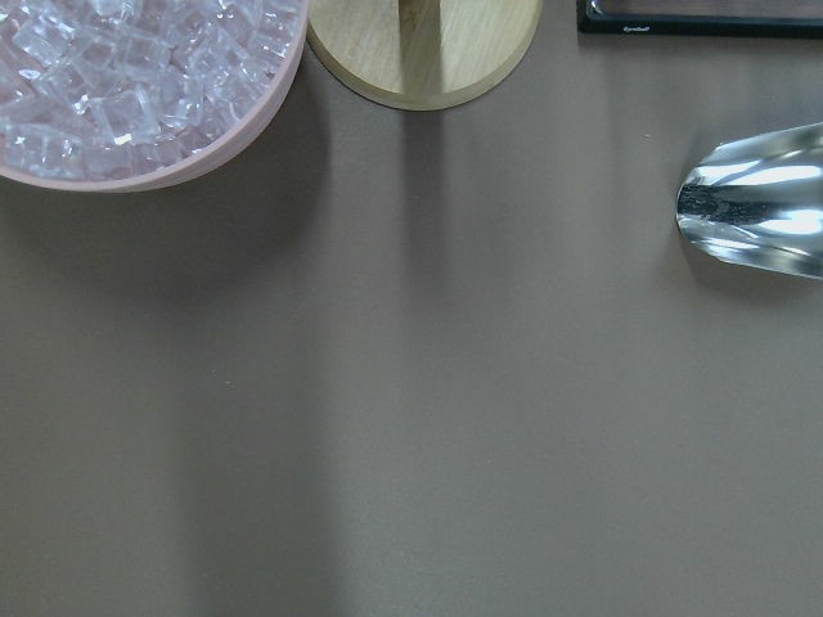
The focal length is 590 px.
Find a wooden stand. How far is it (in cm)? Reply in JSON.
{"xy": [413, 54], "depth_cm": 36.0}
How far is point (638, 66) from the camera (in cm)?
37.5
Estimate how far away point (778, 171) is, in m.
0.35
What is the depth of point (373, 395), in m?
0.36
